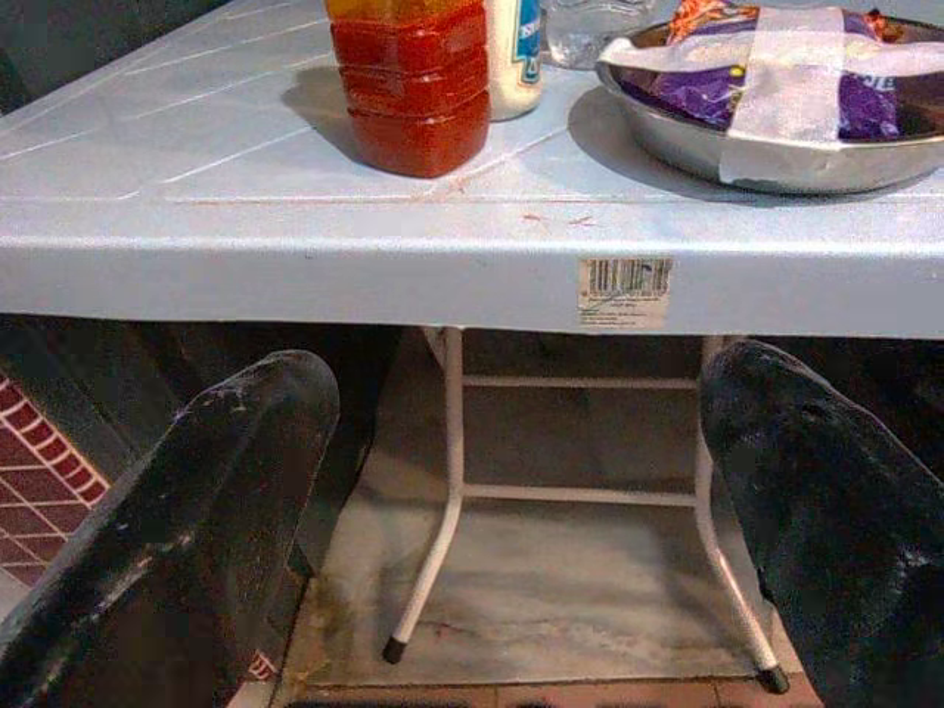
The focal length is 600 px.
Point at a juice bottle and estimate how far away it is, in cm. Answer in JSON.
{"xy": [410, 55], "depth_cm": 22.7}
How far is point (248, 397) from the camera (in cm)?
7.5
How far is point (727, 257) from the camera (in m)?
0.211
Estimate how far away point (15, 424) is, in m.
0.394
